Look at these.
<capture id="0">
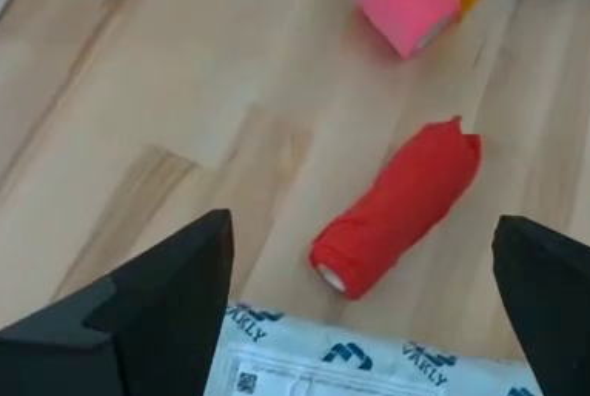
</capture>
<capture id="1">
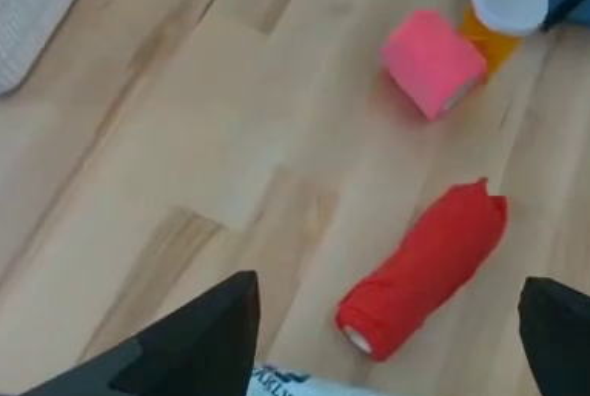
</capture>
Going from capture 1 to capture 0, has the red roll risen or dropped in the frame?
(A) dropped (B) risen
B
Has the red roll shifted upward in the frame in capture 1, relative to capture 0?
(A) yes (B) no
B
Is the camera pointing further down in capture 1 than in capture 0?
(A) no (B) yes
A
